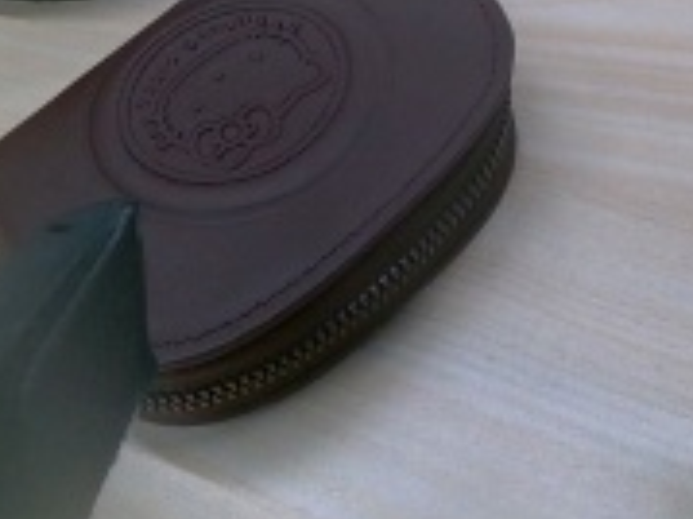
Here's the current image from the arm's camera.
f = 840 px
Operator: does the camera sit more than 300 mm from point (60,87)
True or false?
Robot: false
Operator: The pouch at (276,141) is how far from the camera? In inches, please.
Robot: The pouch at (276,141) sits about 6.1 in away.
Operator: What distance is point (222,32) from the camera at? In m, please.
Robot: Point (222,32) sits about 0.175 m away.
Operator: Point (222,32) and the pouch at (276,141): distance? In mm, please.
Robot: 35 mm
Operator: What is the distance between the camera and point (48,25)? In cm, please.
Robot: Depth: 23.5 cm.
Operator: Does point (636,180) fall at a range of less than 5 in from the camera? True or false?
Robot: false
